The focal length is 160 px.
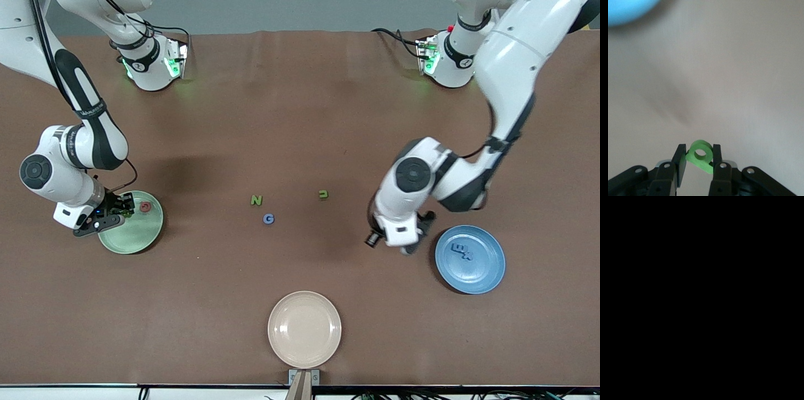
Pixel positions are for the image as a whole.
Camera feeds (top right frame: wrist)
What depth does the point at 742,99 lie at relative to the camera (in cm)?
23.6

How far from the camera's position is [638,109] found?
0.759ft

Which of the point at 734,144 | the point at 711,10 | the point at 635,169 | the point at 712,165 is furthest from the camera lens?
the point at 734,144

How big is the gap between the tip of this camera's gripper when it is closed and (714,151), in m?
0.030

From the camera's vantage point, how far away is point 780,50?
0.230 m

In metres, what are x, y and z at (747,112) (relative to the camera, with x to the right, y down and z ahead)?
(0.064, 0.022, 0.239)

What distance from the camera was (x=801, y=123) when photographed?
0.802 feet

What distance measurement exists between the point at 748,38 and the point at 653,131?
19.4cm

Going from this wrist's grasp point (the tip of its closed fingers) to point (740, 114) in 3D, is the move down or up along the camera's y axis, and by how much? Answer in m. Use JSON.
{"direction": "up", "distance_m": 0.040}

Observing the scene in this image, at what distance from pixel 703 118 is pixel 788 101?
5.20 inches

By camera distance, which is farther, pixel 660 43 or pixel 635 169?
pixel 660 43

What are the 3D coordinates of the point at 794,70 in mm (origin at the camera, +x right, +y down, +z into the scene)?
(134, -41, 234)

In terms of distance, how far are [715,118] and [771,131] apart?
9.1cm

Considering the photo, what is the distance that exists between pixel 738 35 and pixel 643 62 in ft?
0.460

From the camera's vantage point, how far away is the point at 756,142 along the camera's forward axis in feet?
0.804

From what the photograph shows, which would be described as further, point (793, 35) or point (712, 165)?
point (793, 35)

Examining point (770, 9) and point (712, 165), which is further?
point (770, 9)

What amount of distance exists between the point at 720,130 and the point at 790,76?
133mm

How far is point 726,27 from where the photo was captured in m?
0.223

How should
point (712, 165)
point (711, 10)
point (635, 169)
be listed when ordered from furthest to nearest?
point (711, 10)
point (712, 165)
point (635, 169)

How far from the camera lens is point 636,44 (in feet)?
0.722

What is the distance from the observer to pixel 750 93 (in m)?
0.235

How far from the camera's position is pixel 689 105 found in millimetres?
234

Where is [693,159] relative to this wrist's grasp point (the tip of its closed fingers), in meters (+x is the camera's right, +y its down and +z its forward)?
(-0.004, -0.005, -0.013)

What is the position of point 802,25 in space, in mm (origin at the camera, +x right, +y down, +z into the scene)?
(141, -105, 227)

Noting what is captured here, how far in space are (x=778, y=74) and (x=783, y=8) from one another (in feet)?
0.309

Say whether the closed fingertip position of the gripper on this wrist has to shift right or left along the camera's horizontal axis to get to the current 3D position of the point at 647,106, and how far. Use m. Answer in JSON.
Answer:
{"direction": "left", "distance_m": 0.077}
